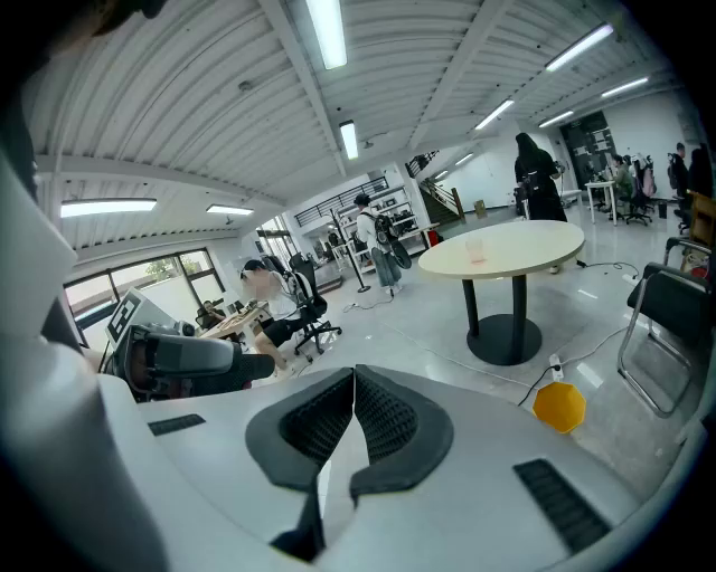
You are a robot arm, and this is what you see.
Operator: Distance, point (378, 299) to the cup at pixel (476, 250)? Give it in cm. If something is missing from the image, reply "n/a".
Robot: 214 cm.
